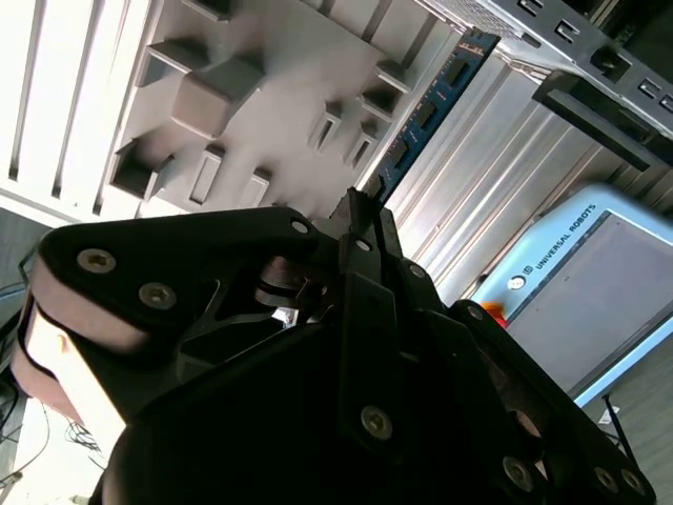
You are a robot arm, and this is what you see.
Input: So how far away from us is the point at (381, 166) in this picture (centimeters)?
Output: 16.8 cm
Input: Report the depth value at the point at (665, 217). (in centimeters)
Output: 40.5 cm
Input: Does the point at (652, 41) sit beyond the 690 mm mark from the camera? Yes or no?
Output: no
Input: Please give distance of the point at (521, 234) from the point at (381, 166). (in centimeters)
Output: 32.2 cm
